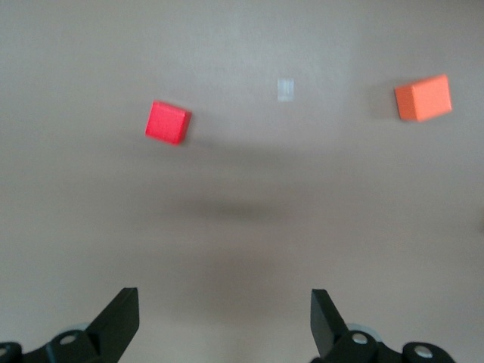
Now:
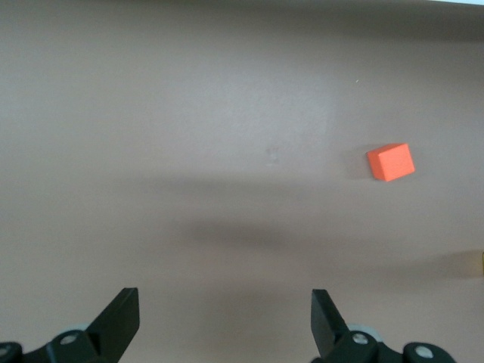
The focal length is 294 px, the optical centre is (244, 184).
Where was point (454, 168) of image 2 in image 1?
out of view
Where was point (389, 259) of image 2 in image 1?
[408, 210]
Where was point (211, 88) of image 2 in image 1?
[214, 1]
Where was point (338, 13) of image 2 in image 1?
out of view
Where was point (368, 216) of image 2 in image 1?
[390, 162]
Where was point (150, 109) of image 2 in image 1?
[140, 28]
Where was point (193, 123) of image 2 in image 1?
[193, 47]
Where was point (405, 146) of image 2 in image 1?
[443, 79]
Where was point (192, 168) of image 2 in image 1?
[191, 103]
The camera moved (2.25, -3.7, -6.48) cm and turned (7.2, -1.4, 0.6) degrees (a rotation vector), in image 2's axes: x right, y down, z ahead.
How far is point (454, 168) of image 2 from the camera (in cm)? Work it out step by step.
Match in image 1: out of view, so can't triangulate
Depth ≈ 52.1 cm
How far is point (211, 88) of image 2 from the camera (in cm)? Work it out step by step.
Match in image 1: (214, 1)
Lens distortion: small
With the camera's turn undone = (214, 1) rotated by (-7.2, 1.4, -0.6) degrees = (221, 49)
Parallax in y = 49 − 88 = -39 px
Pixels from centre = 49 − 184 = -135 px
Depth = (focal length × move down − pixels from centre × move ahead) / parallax = (294 × (-3.7) − (-135) × (-6.48)) / (-39) = (-1087.8 − 874.8) / (-39) = -1962.6 / (-39) = 50.3 cm
